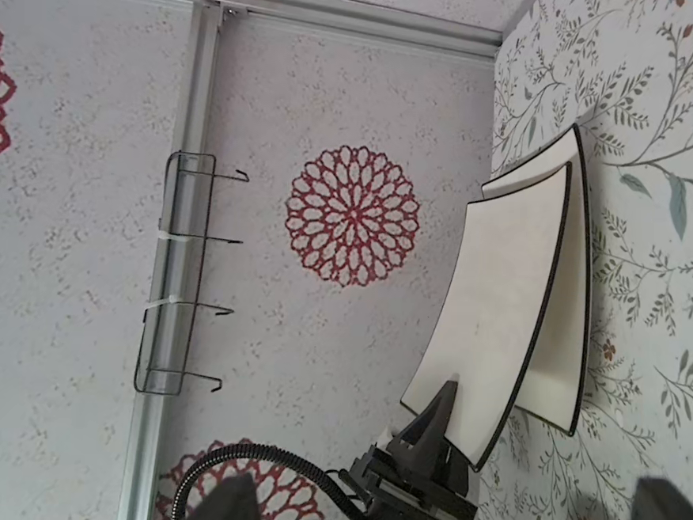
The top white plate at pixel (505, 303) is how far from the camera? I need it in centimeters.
43.3 cm

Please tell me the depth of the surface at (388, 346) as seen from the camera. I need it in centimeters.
67.8 cm

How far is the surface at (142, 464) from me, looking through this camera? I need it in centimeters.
62.9 cm

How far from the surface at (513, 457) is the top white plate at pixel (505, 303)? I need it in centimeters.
16.6 cm

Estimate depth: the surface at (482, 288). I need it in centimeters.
48.3 cm

